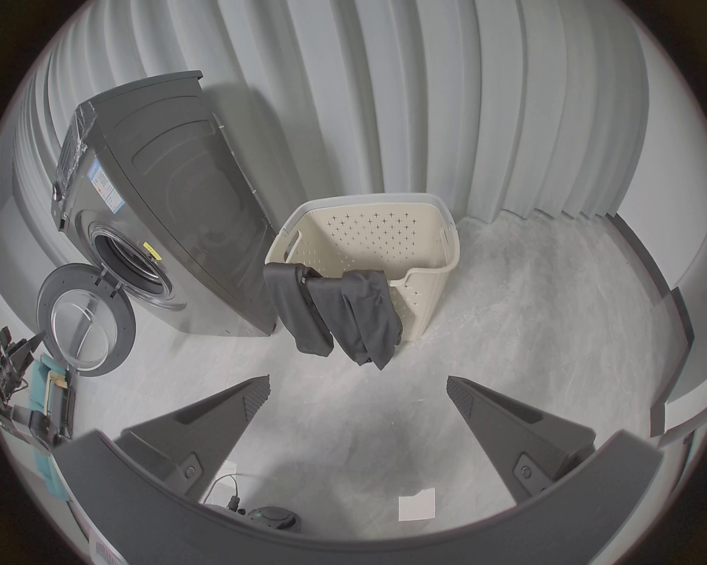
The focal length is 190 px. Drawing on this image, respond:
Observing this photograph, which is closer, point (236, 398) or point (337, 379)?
point (236, 398)

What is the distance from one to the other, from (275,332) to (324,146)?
29.40 inches

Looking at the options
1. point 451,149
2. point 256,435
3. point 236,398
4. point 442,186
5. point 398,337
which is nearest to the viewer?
point 236,398

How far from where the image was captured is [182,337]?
746 millimetres

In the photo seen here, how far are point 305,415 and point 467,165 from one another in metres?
1.069

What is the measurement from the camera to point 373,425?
0.443 m

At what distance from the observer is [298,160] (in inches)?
24.28

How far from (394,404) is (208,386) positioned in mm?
696

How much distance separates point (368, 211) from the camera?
0.496 meters

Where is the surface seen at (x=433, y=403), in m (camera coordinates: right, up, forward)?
(0.217, -0.337, 0.447)

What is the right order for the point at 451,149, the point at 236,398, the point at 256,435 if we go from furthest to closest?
the point at 451,149, the point at 256,435, the point at 236,398

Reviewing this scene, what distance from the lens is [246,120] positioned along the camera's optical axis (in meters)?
0.506

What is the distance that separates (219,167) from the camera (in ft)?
1.413

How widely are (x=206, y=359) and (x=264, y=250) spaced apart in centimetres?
54.0

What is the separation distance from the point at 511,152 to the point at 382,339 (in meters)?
0.878

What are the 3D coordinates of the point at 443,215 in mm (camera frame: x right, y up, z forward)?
(198, 147, 390)

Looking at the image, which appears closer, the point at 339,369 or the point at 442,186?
the point at 339,369

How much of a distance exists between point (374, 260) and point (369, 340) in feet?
1.015

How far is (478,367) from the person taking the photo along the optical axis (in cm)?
47.3

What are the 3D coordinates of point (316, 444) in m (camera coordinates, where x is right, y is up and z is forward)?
(-0.106, -0.461, 0.431)

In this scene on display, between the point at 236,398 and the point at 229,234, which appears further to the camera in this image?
the point at 229,234

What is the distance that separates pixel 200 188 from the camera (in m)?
0.374

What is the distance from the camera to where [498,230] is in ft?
2.551
